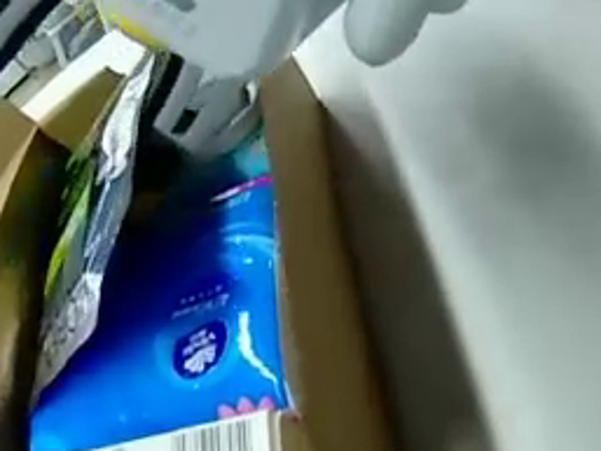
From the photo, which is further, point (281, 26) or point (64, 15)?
point (64, 15)

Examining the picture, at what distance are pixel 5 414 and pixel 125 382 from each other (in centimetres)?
7.2

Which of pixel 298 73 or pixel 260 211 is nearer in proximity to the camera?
pixel 260 211

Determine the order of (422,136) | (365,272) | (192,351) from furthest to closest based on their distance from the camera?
(422,136), (365,272), (192,351)

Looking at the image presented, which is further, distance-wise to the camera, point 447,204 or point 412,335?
point 447,204

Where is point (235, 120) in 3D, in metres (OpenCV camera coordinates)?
(-0.027, -0.043, 0.196)

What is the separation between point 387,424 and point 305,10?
135 millimetres

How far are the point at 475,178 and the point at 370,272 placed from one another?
0.215 feet

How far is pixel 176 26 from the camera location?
0.090m

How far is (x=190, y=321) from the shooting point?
16.0 cm

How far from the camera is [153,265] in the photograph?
18.7cm

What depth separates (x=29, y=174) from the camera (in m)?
0.255

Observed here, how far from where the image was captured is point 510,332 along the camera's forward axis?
0.554 feet

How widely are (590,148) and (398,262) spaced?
106mm

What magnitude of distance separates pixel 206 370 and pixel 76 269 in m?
0.086

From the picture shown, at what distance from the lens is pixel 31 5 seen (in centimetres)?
14.2

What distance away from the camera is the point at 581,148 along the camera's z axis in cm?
20.1

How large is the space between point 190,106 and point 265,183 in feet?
0.138

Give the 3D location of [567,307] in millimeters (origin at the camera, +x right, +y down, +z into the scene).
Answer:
(99, 27, 164)

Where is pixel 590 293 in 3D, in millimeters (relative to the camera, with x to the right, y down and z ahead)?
(109, 21, 163)

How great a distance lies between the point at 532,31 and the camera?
0.262 metres

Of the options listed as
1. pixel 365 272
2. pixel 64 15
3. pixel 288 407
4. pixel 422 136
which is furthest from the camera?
pixel 64 15

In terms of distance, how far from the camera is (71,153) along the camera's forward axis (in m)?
0.289
